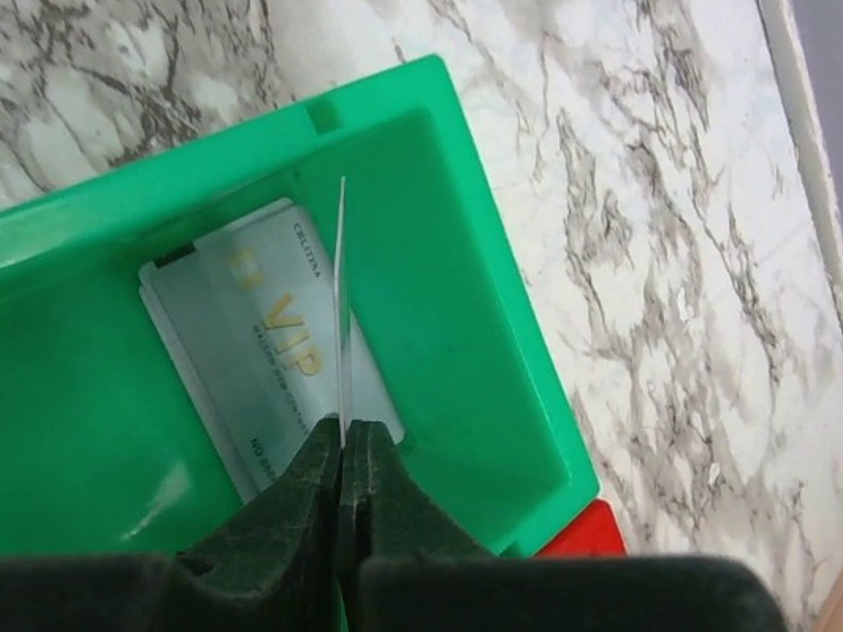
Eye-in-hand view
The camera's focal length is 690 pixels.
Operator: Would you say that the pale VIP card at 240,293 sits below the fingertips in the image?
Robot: No
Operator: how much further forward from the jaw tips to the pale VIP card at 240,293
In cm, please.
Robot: 6.3 cm
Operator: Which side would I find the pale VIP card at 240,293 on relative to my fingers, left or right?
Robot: Left
